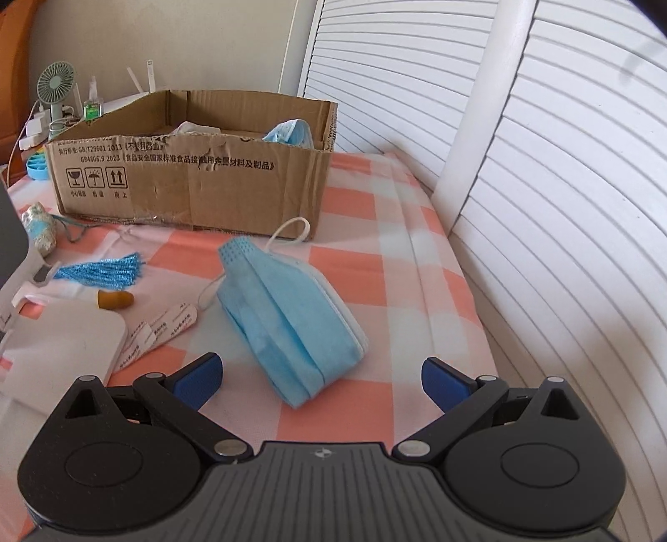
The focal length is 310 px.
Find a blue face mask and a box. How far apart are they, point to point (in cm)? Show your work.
Blue face mask: pixel (297, 326), depth: about 13.9 cm
Box: pixel (114, 168), depth: about 18.8 cm
Gap across the image: about 18.4 cm
Depth gap = 18.8 - 13.9 = 4.9 cm
Total distance = sqrt(gap across the image^2 + depth gap^2) = sqrt(18.4^2 + 4.9^2) = 19.0 cm
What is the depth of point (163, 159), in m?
0.187
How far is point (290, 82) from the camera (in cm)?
82.9
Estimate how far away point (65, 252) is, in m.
0.184
